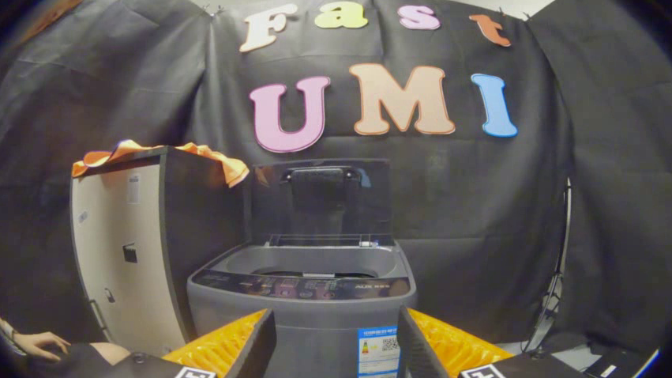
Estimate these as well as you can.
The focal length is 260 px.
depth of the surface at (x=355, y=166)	59.2 centimetres
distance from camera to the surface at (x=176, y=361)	6.6 centimetres
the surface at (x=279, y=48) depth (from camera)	85.8 centimetres
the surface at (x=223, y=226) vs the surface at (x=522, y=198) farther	the surface at (x=522, y=198)
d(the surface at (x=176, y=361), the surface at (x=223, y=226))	50.1 centimetres
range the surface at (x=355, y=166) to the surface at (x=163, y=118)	72.2 centimetres
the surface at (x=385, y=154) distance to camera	78.1 centimetres
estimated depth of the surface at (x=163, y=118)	74.9 centimetres
